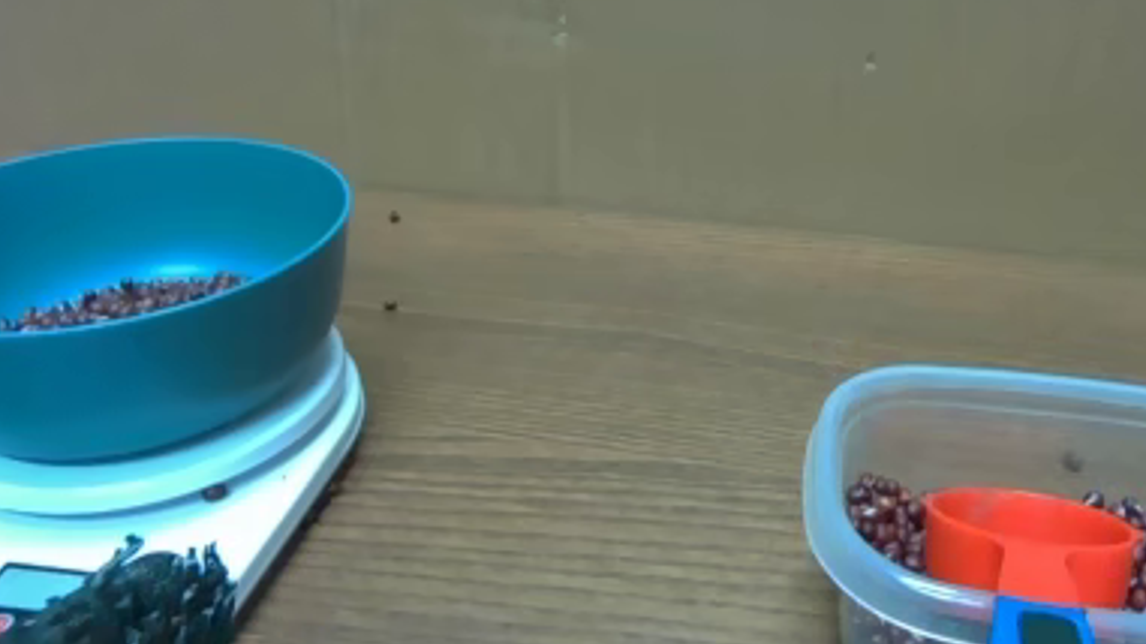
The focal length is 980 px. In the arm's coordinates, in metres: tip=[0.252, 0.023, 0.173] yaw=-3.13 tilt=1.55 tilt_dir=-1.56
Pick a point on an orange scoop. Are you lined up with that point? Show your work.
Orange scoop: at (1021, 543)
Going straight down, the gripper lands: below the image
Offset right in the image ≈ 0.096 m
Offset up in the image ≈ 0.143 m
Image right, in the arm's axes = (cos(yaw), sin(yaw)) = (cos(-3.13), sin(-3.13)) = (-1.000, -0.012)
Image up, in the arm's axes = (-sin(yaw), cos(yaw)) = (0.012, -1.000)
Move = offset right × image right + offset up × image up = 0.096 × (-1.000, -0.012) + 0.143 × (0.012, -1.000) = (-0.094, -0.144) m
Goal = tip + move = (0.252, 0.023) + (-0.094, -0.144) = (0.158, -0.121) m
Length of the move = √((-0.094)² + (-0.144)²) = 0.172 m
Lined up (within 0.02 m)? 0.172 ≥ 0.02, so no
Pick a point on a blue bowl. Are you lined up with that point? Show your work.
Blue bowl: at (70, 221)
Going straight down, the gripper lands: below the image
Offset right in the image ≈ -0.264 m
Offset up in the image ≈ 0.300 m
Image right, in the arm's axes = (cos(yaw), sin(yaw)) = (cos(-3.13), sin(-3.13)) = (-1.000, -0.012)
Image up, in the arm's axes = (-sin(yaw), cos(yaw)) = (0.012, -1.000)
Move = offset right × image right + offset up × image up = -0.264 × (-1.000, -0.012) + 0.300 × (0.012, -1.000) = (0.268, -0.297) m
Goal = tip + move = (0.252, 0.023) + (0.268, -0.297) = (0.520, -0.274) m
Length of the move = √(0.268² + (-0.297)²) = 0.400 m
Lined up (within 0.02 m)? 0.400 ≥ 0.02, so no
